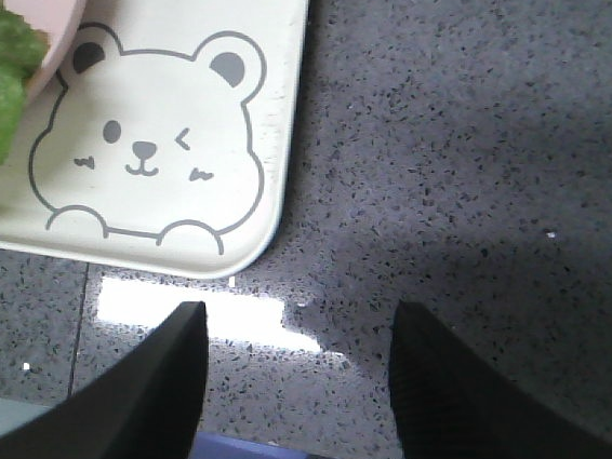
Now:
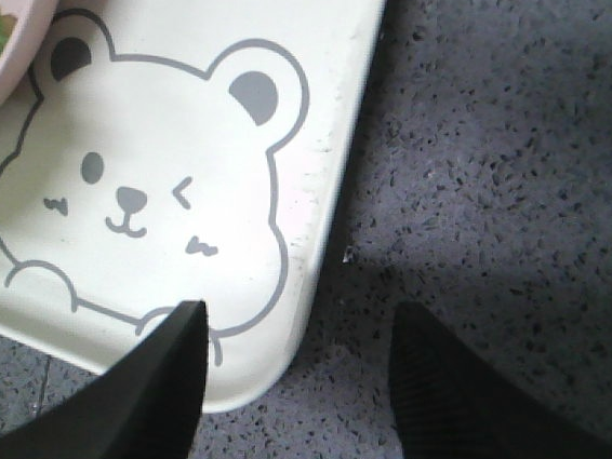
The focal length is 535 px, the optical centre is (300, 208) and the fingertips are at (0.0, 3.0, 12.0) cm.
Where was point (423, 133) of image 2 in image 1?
[343, 81]
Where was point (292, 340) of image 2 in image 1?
[272, 224]
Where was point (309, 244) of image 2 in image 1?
[277, 160]
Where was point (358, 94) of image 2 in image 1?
[298, 60]
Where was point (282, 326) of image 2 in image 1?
[264, 217]
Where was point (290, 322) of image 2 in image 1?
[269, 213]
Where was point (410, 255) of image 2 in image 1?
[344, 159]
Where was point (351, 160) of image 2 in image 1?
[299, 103]
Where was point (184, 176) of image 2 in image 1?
[183, 128]
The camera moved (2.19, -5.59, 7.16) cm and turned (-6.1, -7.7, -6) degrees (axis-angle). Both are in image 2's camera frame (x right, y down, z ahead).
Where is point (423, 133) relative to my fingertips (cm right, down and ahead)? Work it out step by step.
Match in image 1: (343, 81)
Lens distortion: small
Without the rotation = (343, 81) rotated by (6.1, 7.7, 6) degrees = (436, 25)
Parallax in y = 25 − 133 = -108 px
Pixels from centre = 25 − 208 = -183 px
Depth = (focal length × move down − pixels from centre × move ahead) ÷ parallax = (535 × (-5.59) − (-183) × 7.16) ÷ (-108) = (-2990.65 − (-1310.28)) ÷ (-108) = -1680.37 ÷ (-108) = 15.6 cm
Right of the camera = (x − centre x) × depth ÷ focal length = (423 − 300) × 15.6 ÷ 535 = 3.6 cm
Down from the camera = (y − centre y) × depth ÷ focal length = (133 − 208) × 15.6 ÷ 535 = -2.2 cm
From the fingertips = (right, down, depth) − fingertips = (3.6, -2.2, 15.6) − (0.0, 3.0, 12.0) = (3.6, -5.2, 3.6) cm
Is that point where the fingertips would close? no
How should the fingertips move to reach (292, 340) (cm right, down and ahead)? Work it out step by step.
Match in image 1: (272, 224)
Lens distortion: small
Without the rotation = (272, 224) rotated by (6.1, 7.7, 6) degrees = (345, 168)
Parallax in y = 168 − 340 = -172 px
Pixels from centre = 168 − 208 = -40 px
Depth = (focal length × move down − pixels from centre × move ahead) ÷ parallax = (535 × (-5.59) − (-40) × 7.16) ÷ (-172) = (-2990.65 − (-286.4)) ÷ (-172) = -2704.25 ÷ (-172) = 15.7 cm
Right of the camera = (x − centre x) × depth ÷ focal length = (292 − 300) × 15.7 ÷ 535 = -0.2 cm
Down from the camera = (y − centre y) × depth ÷ focal length = (340 − 208) × 15.7 ÷ 535 = 3.9 cm
From the fingertips = (right, down, depth) − fingertips = (-0.2, 3.9, 15.7) − (0.0, 3.0, 12.0) = (-0.2, 0.9, 3.7) cm
Is that point where the fingertips would close? no
